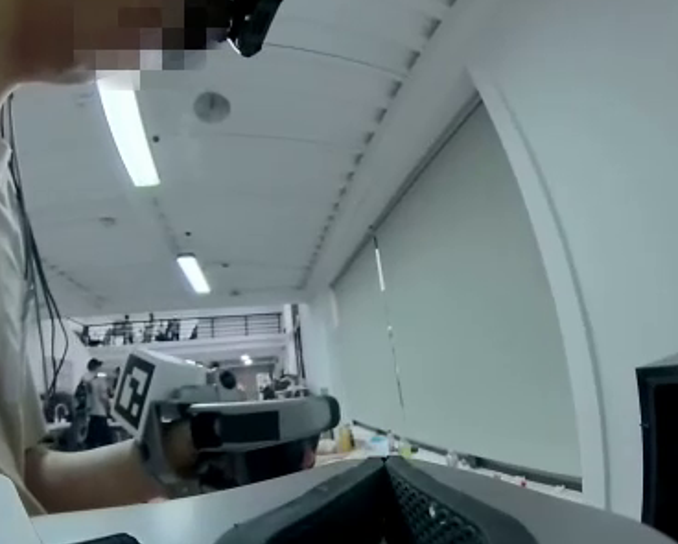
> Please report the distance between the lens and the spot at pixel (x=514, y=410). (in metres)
1.073 metres from the camera.
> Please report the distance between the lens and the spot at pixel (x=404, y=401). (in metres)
2.045 metres from the camera.
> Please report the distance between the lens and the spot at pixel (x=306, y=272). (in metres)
4.107 metres from the camera.
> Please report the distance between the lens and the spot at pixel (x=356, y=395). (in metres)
3.027 metres from the camera.
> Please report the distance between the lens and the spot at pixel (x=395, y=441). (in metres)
2.041 metres from the camera.
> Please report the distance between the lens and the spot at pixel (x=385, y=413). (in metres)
2.334 metres from the camera.
